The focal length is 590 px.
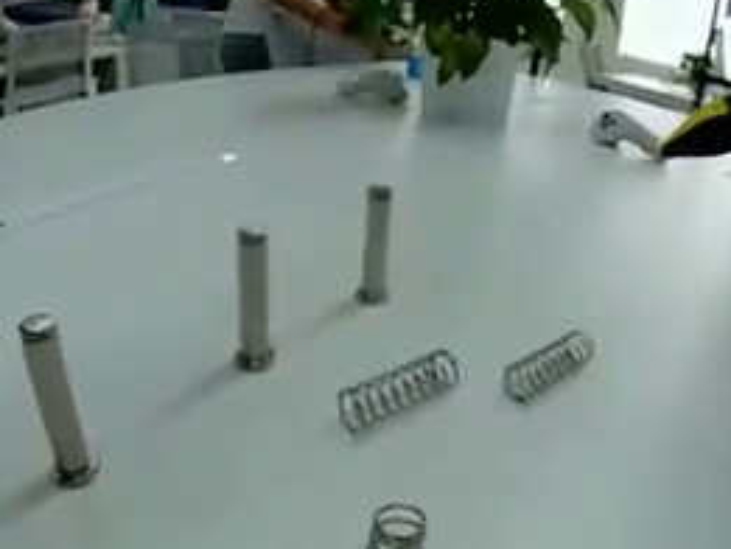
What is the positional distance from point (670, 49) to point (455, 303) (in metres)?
5.560

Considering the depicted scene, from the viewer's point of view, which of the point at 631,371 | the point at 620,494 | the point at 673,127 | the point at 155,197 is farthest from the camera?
the point at 673,127

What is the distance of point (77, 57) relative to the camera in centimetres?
260.9

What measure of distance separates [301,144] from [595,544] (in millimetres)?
535

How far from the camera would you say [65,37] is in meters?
2.515

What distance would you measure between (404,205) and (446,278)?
128mm

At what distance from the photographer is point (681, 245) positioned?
1.427 ft

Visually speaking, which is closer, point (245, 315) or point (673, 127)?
point (245, 315)

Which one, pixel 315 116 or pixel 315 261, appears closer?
pixel 315 261

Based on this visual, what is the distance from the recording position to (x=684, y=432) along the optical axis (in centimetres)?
21.4

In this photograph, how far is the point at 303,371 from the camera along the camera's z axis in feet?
0.783

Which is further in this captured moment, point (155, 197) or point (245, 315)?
point (155, 197)

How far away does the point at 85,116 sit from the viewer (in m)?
0.808

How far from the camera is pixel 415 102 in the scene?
3.283 feet

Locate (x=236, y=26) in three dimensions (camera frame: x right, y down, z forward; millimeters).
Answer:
(-352, -699, 1522)

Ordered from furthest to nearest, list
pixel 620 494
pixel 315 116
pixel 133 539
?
pixel 315 116 > pixel 620 494 > pixel 133 539

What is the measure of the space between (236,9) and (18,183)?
1213 mm

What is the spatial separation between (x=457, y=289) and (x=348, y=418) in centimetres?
13.0

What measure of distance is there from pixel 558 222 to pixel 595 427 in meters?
0.256

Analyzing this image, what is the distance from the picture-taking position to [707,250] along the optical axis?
435mm

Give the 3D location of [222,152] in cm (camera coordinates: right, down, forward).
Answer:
(-14.2, -12.5, 57.5)

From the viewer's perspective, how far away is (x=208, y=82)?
115.0 cm

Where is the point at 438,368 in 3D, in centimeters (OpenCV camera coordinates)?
(3.0, 3.8, 23.7)
